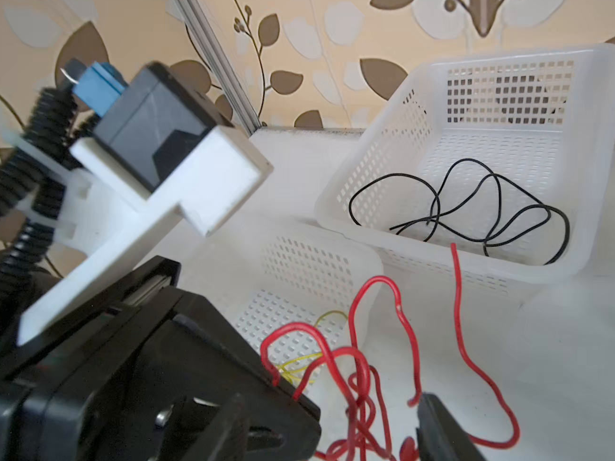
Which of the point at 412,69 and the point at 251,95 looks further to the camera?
the point at 251,95

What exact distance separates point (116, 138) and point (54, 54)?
26.52 inches

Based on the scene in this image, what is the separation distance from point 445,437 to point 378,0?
0.570 m

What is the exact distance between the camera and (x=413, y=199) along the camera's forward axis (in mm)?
459

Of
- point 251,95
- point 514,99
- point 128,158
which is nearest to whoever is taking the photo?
point 128,158

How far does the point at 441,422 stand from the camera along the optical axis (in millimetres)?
77

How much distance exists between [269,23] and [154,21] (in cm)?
24.9

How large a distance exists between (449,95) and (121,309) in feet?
1.758

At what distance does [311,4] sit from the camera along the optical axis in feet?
1.846

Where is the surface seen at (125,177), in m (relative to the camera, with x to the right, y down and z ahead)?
(-0.054, -0.015, 0.101)

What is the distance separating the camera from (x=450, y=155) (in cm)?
48.9

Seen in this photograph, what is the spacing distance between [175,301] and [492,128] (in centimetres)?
52.5

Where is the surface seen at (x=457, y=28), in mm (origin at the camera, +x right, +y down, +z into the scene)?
(221, -279, 451)

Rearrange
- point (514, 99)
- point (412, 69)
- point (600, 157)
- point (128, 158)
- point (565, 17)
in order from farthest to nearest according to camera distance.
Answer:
point (412, 69) > point (514, 99) > point (565, 17) > point (600, 157) > point (128, 158)

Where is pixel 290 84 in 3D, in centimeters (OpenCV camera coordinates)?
(-3.3, -30.9, 72.4)

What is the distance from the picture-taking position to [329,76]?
25.35 inches

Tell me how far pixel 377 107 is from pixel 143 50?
496 millimetres

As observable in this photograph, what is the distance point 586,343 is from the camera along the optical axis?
26.9cm

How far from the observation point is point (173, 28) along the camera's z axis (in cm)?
72.1

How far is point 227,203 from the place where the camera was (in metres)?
0.100

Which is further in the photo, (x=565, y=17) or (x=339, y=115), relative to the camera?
(x=339, y=115)

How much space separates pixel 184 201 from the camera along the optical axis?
101mm

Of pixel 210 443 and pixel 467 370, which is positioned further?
pixel 467 370
